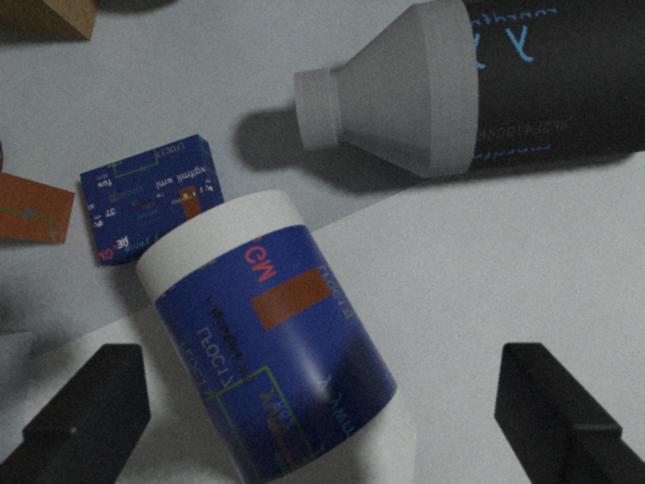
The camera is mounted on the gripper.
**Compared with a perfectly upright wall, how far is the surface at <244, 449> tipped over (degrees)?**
57

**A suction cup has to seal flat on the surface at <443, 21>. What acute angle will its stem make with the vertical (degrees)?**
20

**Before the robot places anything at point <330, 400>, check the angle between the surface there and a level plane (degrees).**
27

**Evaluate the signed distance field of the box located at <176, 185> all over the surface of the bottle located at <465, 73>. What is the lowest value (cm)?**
4.7

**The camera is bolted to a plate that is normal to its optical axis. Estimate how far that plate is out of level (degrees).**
8

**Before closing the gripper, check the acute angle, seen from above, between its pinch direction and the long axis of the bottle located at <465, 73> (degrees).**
5

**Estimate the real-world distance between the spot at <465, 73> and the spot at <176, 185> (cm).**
12.7

